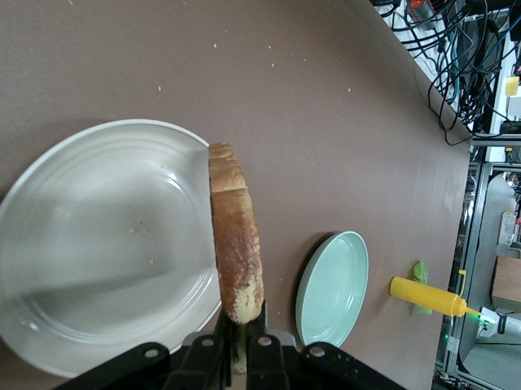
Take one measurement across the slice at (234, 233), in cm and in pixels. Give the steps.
Actual size: about 1.8 cm
Edge pixels: (214, 235), (257, 231)
Size in the image = sqrt((257 - 214)^2 + (235 - 231)^2) = 43 px
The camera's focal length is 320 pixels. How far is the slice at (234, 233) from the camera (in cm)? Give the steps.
Distance = focal length * actual size / size in the image = 320 * 1.8 / 43 = 13.4 cm
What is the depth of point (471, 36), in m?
0.912
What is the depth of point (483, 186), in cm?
172.5
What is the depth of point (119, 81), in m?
0.239
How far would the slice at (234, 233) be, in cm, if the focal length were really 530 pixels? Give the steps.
Distance = focal length * actual size / size in the image = 530 * 1.8 / 43 = 22.2 cm
